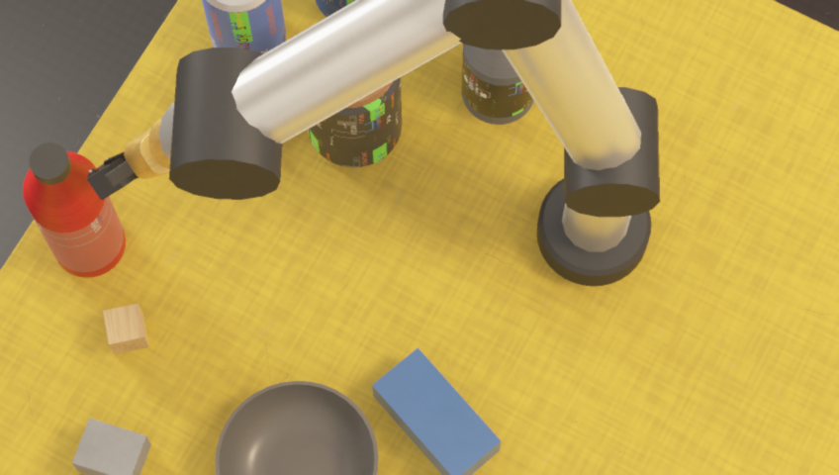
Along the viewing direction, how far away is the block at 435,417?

1.55 meters

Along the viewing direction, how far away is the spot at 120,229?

1.60 meters

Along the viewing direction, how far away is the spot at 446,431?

1.54 meters

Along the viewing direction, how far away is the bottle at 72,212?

1.49 meters

